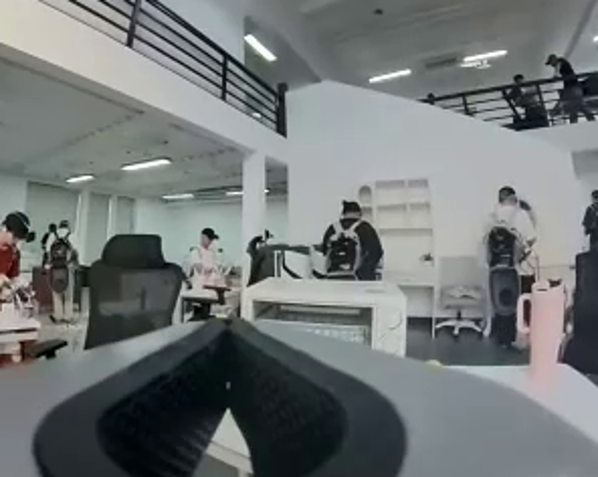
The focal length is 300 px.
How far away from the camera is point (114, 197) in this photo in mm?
5281

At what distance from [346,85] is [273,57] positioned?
1.981 m

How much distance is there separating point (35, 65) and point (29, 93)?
1.057 metres

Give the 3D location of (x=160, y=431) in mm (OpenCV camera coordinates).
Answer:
(-33, 53, 72)

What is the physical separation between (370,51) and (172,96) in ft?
16.674

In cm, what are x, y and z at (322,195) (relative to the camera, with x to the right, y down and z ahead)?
(35.5, -63.6, 456.7)

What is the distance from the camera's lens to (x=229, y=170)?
17.424 ft

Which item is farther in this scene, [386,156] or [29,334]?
[386,156]

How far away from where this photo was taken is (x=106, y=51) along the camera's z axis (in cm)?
188.5

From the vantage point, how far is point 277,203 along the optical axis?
5.671m

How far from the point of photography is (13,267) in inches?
67.04

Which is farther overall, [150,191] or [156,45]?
[150,191]

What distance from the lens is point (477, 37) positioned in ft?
16.750

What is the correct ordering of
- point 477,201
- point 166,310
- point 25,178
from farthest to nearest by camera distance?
point 25,178 > point 477,201 > point 166,310

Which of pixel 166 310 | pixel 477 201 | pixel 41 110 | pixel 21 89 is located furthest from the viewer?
pixel 477 201

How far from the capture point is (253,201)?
163.11 inches

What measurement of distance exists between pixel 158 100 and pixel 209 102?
765mm

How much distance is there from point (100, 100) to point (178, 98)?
2.953 ft

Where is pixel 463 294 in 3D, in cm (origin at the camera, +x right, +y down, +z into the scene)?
(195.7, 70.2, 363.2)

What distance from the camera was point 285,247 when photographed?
355.8cm

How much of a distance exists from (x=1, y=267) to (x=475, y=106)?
22.770 ft

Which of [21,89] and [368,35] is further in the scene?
[368,35]

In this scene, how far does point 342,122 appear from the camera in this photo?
14.669 ft
